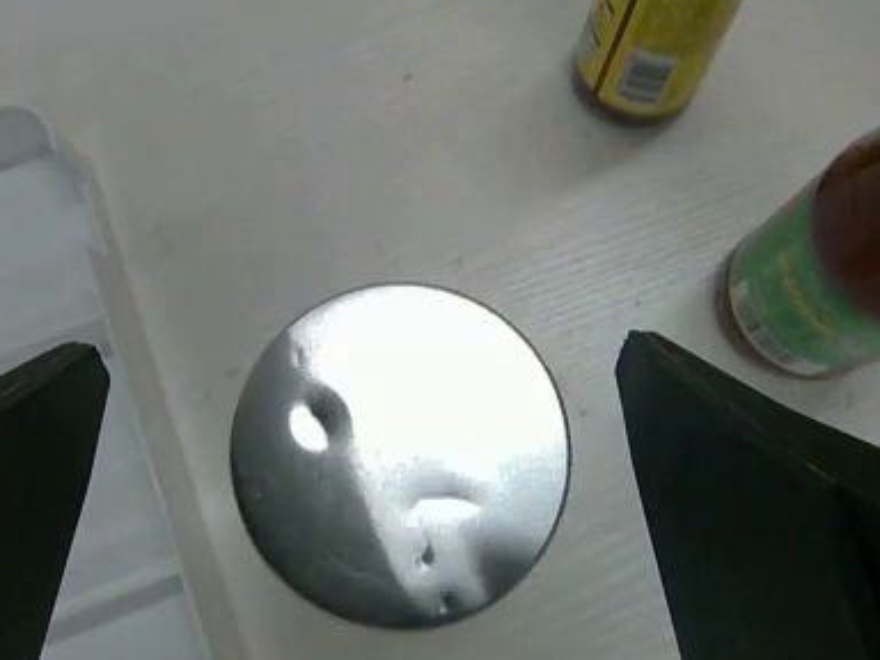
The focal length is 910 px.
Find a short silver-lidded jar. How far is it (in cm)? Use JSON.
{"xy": [399, 457], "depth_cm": 14.7}
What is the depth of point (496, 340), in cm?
15.3
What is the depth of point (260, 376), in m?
0.153
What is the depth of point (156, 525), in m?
0.289
